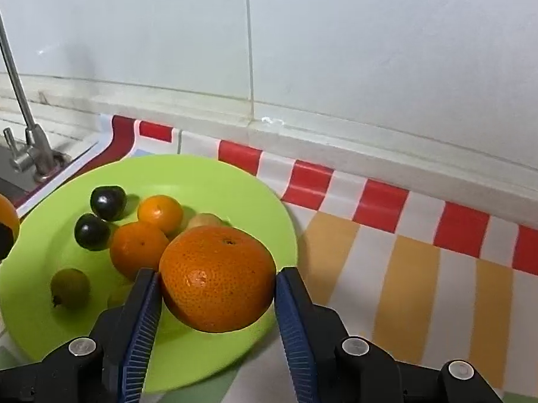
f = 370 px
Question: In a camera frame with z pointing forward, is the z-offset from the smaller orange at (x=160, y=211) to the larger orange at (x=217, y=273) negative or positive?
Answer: negative

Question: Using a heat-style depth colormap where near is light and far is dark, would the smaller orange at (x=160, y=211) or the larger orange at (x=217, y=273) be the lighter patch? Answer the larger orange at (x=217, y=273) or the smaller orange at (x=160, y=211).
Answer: the larger orange

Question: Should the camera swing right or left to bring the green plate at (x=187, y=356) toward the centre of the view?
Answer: left

